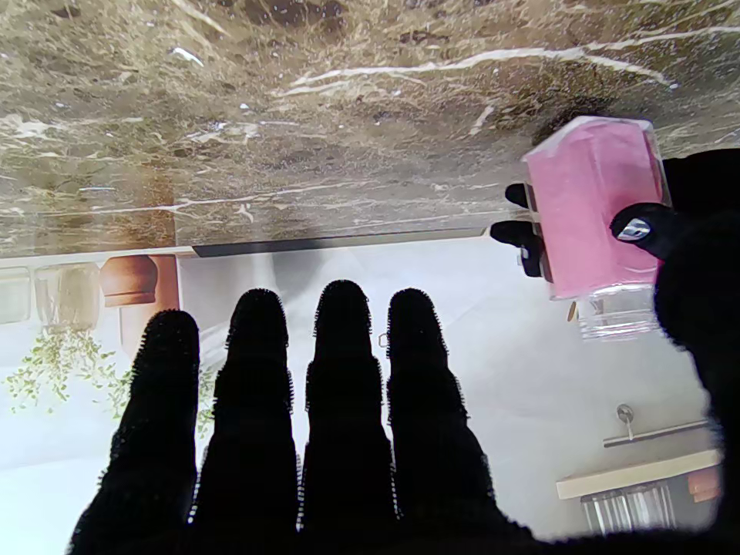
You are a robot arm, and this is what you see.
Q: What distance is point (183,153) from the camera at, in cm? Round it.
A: 28 centimeters.
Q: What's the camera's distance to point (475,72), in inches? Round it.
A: That's 9 inches.
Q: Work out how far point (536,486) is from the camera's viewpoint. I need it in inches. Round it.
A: Its depth is about 28 inches.
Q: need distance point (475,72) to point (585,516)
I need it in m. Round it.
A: 0.78 meters or so.
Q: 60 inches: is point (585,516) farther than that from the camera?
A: No.
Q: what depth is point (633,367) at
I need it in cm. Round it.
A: 80 centimeters.
